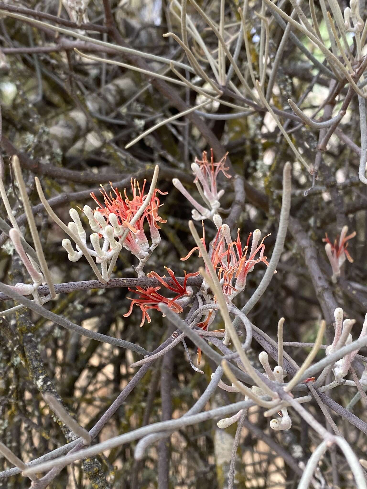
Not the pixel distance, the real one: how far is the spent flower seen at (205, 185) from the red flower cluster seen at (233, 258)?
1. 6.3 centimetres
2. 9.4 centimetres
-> 1
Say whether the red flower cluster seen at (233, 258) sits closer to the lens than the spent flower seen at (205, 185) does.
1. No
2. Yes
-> 2
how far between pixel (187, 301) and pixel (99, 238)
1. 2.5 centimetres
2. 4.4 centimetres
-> 2
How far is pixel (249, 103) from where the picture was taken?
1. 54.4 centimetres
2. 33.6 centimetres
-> 2
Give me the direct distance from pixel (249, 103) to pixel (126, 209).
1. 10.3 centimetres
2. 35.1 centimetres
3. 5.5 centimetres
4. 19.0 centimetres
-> 1
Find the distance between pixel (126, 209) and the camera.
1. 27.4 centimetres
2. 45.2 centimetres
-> 1
